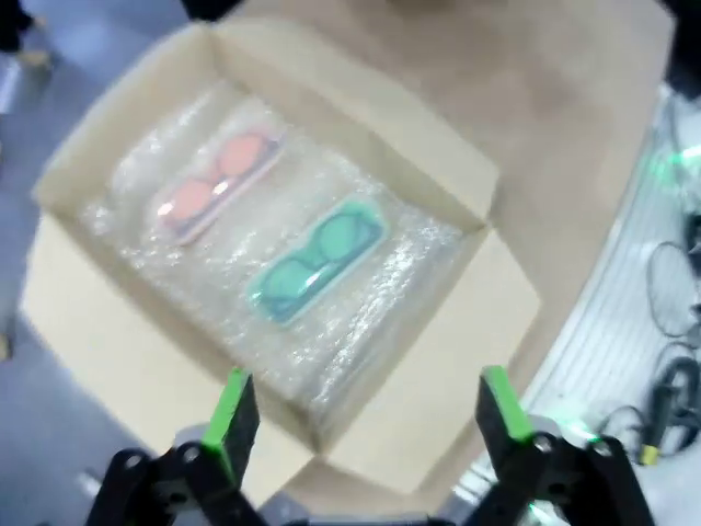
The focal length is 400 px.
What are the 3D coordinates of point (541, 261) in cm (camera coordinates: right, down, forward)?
(23.6, -0.9, 45.1)

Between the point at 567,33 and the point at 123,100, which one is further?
the point at 567,33

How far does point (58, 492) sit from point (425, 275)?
168.6 cm

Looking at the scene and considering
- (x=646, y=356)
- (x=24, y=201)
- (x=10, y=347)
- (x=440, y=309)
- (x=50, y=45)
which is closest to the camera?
(x=440, y=309)

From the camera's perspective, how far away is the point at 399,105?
0.406 metres

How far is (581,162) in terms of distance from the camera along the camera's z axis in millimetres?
476

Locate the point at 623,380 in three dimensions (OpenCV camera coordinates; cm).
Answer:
(50.8, 20.7, 59.4)

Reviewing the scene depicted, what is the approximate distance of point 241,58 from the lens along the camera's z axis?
1.277ft

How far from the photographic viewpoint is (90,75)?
1.347 m

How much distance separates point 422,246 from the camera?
437 mm

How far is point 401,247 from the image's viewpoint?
0.435 m

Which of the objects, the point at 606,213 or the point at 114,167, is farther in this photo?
the point at 606,213

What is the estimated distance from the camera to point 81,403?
3.804 ft

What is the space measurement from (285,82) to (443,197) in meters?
0.211

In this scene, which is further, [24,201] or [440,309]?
[24,201]

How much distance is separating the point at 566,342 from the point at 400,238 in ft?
1.235

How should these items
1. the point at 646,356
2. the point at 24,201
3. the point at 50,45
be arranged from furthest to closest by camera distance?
1. the point at 50,45
2. the point at 24,201
3. the point at 646,356

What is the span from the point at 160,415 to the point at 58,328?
0.136 meters

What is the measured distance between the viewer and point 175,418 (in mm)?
309

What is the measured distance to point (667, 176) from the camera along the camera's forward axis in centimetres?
66.9

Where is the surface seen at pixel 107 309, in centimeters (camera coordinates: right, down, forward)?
(-21.6, 3.6, 30.9)

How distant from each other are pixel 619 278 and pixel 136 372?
0.754 metres

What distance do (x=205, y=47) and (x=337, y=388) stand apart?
0.407 metres
